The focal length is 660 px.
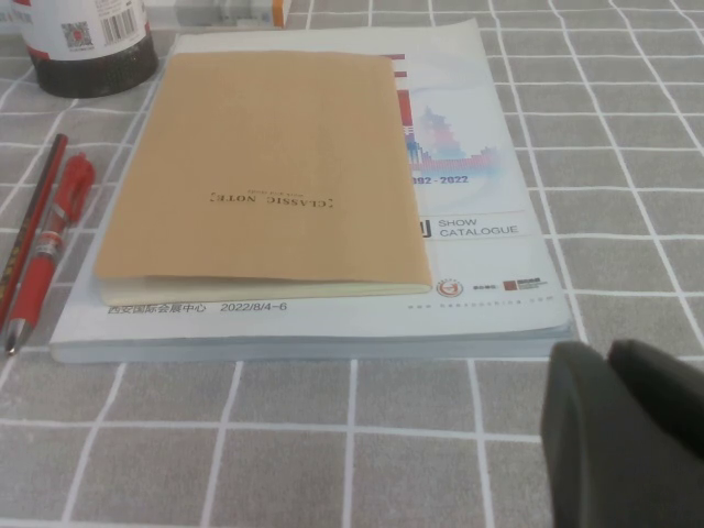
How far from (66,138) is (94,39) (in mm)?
70

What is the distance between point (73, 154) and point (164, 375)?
0.184m

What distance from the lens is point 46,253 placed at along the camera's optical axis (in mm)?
314

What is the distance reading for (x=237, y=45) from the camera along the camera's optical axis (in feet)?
1.454

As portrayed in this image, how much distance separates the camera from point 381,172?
1.102ft

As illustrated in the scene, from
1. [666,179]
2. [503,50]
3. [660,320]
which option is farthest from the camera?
[503,50]

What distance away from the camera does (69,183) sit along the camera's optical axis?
356 millimetres

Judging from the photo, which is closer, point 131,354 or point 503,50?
point 131,354

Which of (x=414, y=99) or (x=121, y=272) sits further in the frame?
(x=414, y=99)

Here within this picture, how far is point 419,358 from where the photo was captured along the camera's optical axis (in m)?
0.272

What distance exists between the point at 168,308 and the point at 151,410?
0.044m

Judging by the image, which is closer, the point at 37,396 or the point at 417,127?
the point at 37,396

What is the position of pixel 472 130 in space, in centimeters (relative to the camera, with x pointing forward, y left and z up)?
(37.3, -7.2, 7.9)

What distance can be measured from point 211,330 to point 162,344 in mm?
21

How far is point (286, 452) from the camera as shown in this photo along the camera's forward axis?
243 millimetres

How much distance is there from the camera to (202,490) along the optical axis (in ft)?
0.767

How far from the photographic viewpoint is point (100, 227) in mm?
320

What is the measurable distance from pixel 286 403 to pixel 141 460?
5.6 cm

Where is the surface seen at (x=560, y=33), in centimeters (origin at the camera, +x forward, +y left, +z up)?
(49.0, -15.8, 17.4)

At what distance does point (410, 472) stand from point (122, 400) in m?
0.115

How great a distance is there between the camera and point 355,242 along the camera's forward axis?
0.295 meters

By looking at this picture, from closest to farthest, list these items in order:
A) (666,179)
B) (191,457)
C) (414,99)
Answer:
(191,457), (666,179), (414,99)

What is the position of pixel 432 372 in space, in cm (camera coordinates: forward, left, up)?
(26.8, -3.6, -4.1)
